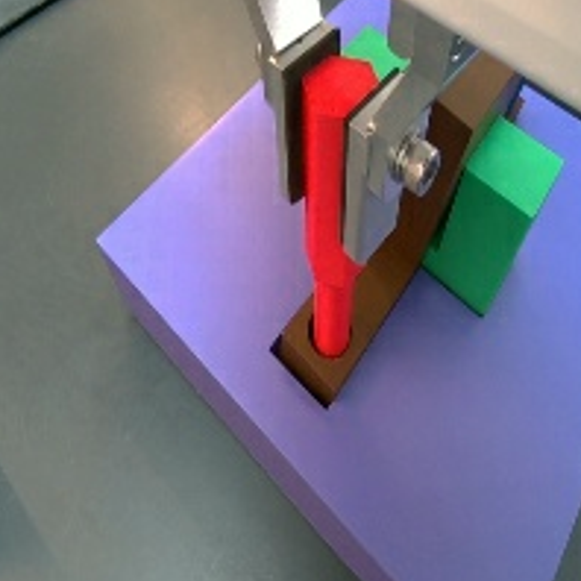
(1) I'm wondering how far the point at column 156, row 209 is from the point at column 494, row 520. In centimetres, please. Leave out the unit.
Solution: 19.2
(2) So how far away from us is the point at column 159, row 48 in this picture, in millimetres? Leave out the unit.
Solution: 380
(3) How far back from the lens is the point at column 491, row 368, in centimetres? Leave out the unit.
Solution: 20.3
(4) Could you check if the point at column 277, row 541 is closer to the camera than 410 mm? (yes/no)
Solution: Yes.
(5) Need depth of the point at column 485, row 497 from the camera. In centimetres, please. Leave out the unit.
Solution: 18.0
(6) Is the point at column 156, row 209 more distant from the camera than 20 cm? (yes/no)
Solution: Yes.
